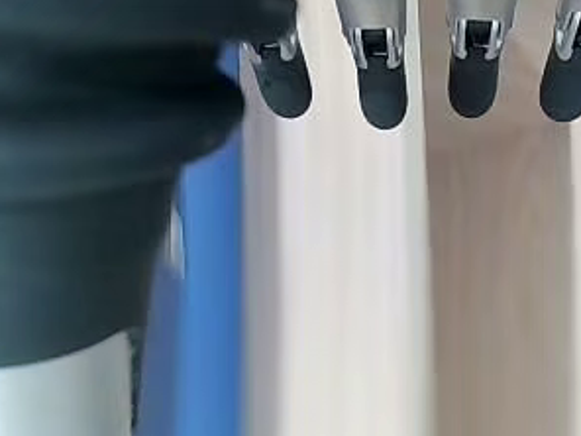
- How much farther into the scene does the spot at pixel (x=395, y=65) lie than the spot at pixel (x=152, y=54)?
[1] 3.9 inches [2] 8.0 inches
- 1
- Between the spot at pixel (x=489, y=61) and the spot at pixel (x=134, y=232), which is nearer the lens?
[1] the spot at pixel (x=489, y=61) [2] the spot at pixel (x=134, y=232)
- 2
- Work out how far the spot at pixel (x=0, y=397) is from the camera's viewpoint.
[1] 1.7 inches [2] 0.7 inches [3] 1.1 inches [4] 2.6 inches
- 4
- Camera distance of the spot at pixel (x=189, y=0)?
[1] 4.8 inches [2] 10.4 inches [3] 2.2 inches [4] 22.8 inches
- 3
- Estimate the real-world distance between the spot at pixel (x=489, y=61) and the spot at pixel (x=134, y=232).
[1] 13.6 inches [2] 5.1 inches [3] 8.3 inches [4] 3.1 inches
- 2
- How far is it from the spot at pixel (x=189, y=0) over to the spot at pixel (x=152, y=54)? Use inches.
- 0.2 inches.
- I need the actual distance from the spot at pixel (x=161, y=171) to the spot at pixel (x=0, y=397), not the on-screen one.
[1] 1.1 inches [2] 0.6 inches
- 1
